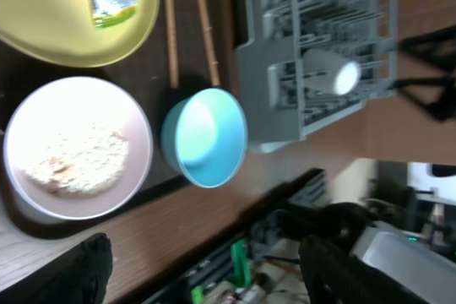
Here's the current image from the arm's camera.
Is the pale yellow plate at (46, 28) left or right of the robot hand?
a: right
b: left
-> b
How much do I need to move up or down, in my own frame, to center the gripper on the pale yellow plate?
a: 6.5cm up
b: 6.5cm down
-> a
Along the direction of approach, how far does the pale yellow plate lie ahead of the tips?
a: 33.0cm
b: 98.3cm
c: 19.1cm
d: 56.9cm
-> c
